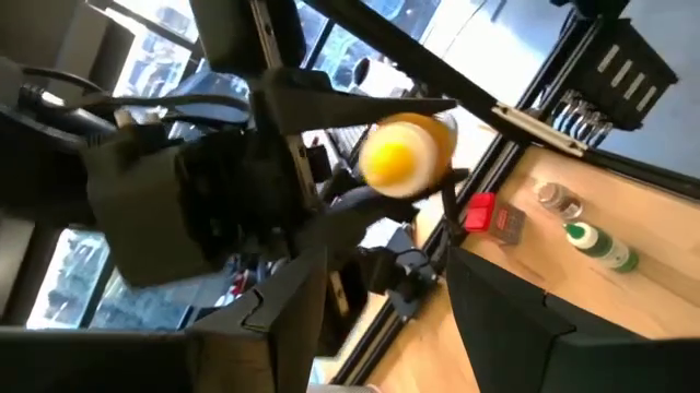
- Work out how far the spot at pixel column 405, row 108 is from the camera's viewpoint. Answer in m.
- 0.153 metres
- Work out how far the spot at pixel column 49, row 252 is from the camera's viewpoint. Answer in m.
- 2.932 metres
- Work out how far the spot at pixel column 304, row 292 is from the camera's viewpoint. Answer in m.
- 0.077 metres
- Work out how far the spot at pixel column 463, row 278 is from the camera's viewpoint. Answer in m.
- 0.092 metres
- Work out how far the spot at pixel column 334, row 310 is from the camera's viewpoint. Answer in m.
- 0.188 metres
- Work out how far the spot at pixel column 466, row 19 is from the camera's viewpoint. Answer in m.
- 2.871 metres
